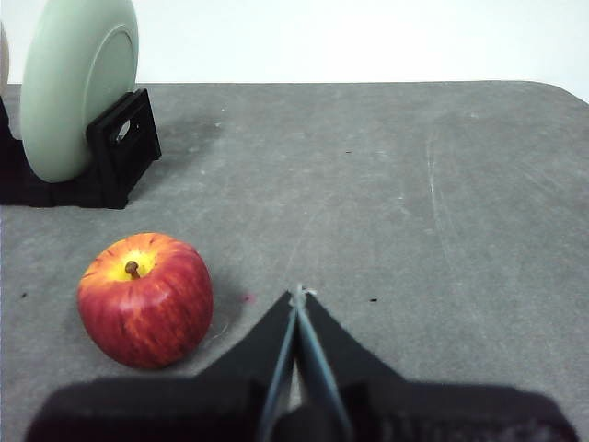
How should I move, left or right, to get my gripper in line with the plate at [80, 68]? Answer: Left
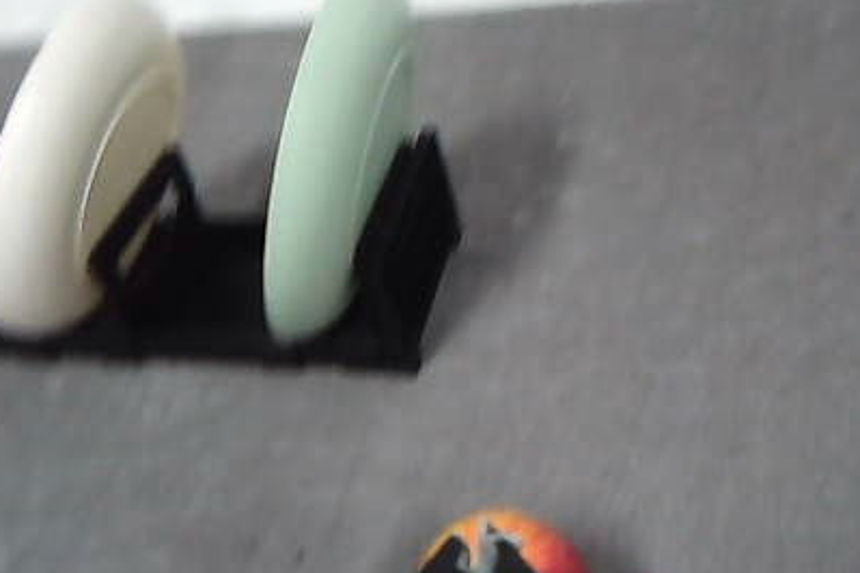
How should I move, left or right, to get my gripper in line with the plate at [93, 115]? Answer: Left
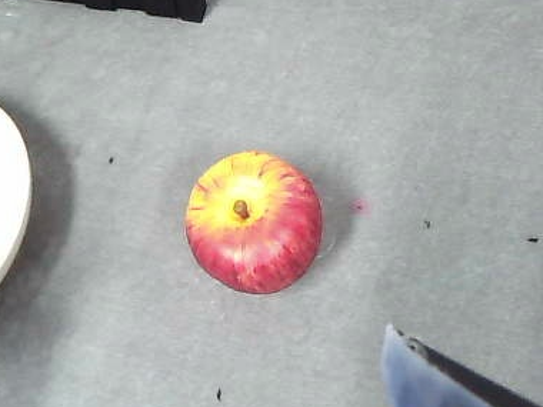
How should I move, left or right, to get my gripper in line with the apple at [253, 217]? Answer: Right
